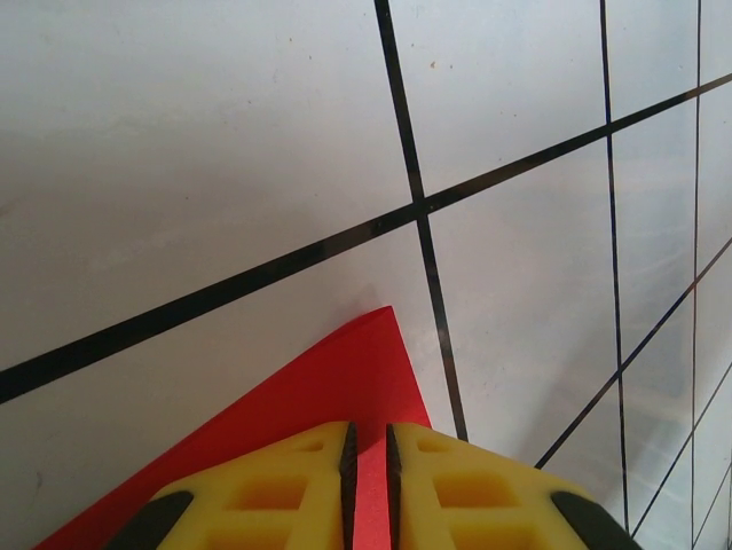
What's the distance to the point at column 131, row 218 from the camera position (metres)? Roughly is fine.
0.06 m
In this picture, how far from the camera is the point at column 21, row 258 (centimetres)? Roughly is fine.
6 cm
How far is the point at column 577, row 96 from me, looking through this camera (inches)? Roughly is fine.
6 in
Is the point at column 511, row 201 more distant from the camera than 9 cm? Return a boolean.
true
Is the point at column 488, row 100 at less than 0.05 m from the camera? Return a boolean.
false
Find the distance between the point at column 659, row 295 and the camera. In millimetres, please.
212 mm
